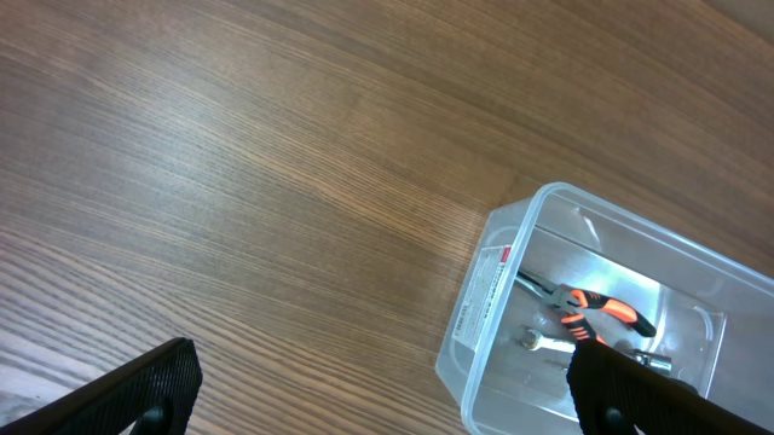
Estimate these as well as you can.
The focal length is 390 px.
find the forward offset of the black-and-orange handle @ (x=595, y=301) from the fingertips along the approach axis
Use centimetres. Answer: 22.5
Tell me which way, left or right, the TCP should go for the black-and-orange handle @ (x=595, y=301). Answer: right
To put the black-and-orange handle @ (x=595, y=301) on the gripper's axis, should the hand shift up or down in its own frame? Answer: down
